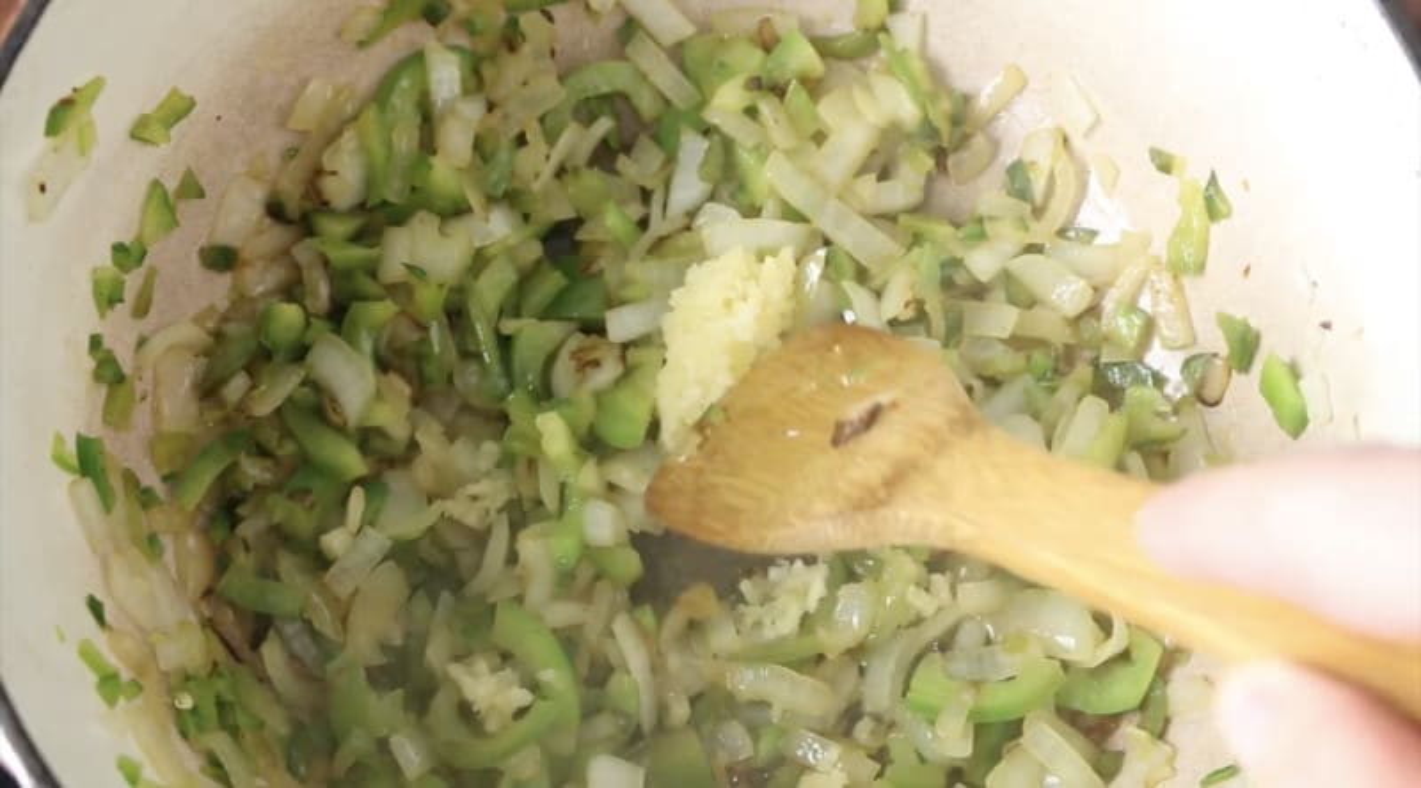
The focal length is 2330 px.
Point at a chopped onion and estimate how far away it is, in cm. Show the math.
Pixel: (832, 215)
Opposite edges: (766, 164), (894, 261)
Span in the image = √((894 - 766)² + (261 - 164)²) = 161 px
Real span ≈ 2.9 cm
Depth = focal length × real span / span in the image = 2330 × 2.9 / 161 = 42.0 cm
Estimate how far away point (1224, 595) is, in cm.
30.7
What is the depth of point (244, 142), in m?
0.40
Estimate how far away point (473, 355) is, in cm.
41.6
